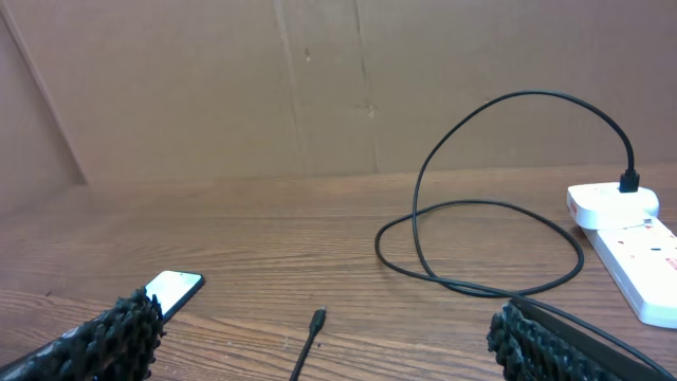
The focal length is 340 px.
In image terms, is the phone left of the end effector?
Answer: yes
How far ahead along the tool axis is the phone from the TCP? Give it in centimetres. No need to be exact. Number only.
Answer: 27
